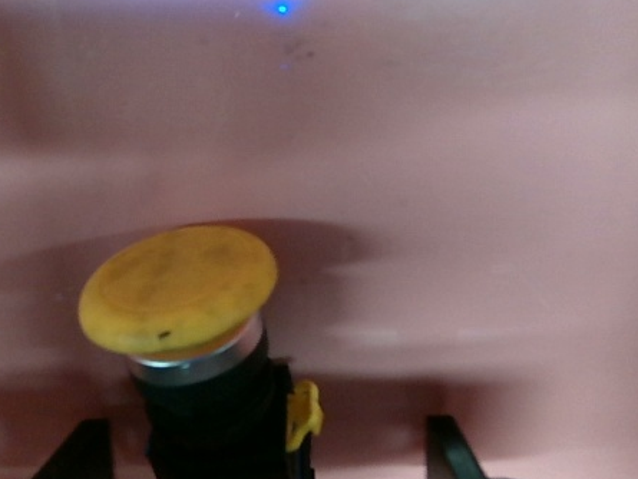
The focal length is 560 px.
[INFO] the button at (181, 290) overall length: 42 mm
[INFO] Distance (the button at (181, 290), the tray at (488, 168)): 70 mm
